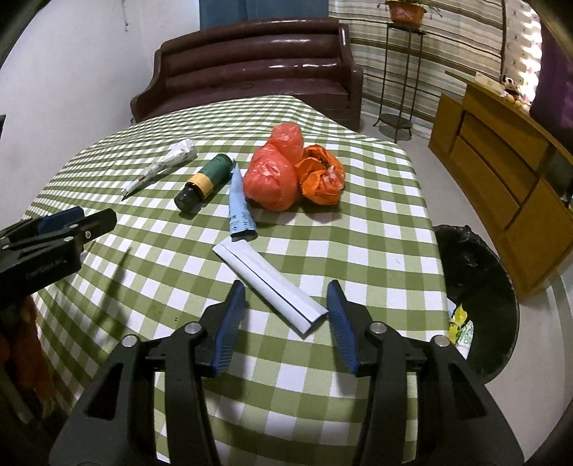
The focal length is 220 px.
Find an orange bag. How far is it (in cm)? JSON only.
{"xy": [319, 170], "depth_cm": 16.8}
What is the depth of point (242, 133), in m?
0.29
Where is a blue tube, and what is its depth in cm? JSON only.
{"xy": [241, 225], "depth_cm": 16.2}
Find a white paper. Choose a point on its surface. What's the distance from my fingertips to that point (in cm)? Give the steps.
Where the fingertips would meet: pixel (288, 292), depth ≈ 12.9 cm
White paper: pixel (287, 298), depth ≈ 12.1 cm
Ahead = object depth - fingertip depth = 12.1 - 12.9 = -0.8 cm
Right of the fingertips ≈ -0.1 cm
Down from the fingertips ≈ 0.1 cm
Distance = √(ahead² + right² + down²) = √((-0.8)² + (-0.1)² + 0.1²) = 0.8 cm
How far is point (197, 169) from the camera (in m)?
0.23
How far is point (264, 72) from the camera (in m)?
1.53
